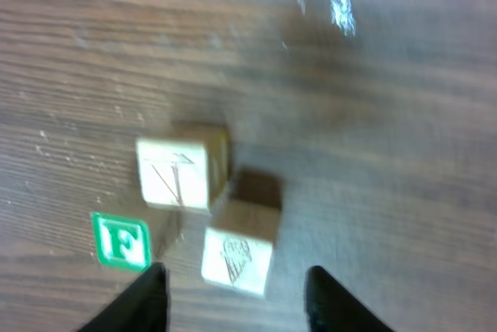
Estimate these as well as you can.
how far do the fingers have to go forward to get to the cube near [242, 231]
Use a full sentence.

Along the tool axis, the cube near [242, 231] sits beyond the tool tip by 3.7cm.

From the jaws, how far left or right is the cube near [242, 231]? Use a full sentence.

In the left-right direction, the cube near [242, 231] is displaced from the claw by 0.1cm left.

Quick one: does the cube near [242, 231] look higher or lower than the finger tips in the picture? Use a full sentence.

The cube near [242, 231] is higher in the picture.

